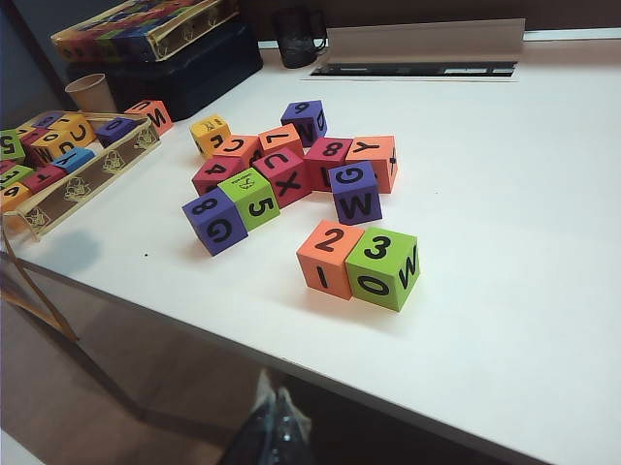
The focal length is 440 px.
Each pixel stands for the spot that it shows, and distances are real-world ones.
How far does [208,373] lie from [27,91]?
5.422ft

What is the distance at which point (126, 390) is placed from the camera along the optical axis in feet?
4.45

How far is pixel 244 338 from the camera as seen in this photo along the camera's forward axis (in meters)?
0.42

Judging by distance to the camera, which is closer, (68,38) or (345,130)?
(345,130)

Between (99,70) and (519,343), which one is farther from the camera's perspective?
(99,70)

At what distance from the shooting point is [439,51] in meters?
0.81

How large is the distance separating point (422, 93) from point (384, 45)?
0.19m

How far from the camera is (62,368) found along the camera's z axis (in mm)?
1482

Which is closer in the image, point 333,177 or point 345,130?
point 333,177

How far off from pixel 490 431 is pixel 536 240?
7.97 inches

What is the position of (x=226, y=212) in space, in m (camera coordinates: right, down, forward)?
(-0.102, -0.021, 0.504)

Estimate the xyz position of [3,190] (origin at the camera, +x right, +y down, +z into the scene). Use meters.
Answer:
(-0.469, -0.061, 0.664)

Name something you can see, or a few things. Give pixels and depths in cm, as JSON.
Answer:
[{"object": "scattered letter blocks", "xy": [282, 170], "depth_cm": 54.0}, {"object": "white table", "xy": [524, 223], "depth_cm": 45.6}]

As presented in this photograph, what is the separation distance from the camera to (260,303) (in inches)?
17.79

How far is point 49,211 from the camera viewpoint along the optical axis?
64.1 centimetres

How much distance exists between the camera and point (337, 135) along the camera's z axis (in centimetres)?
67.5

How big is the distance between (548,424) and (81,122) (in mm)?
861

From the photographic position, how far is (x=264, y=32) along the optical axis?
1001 millimetres
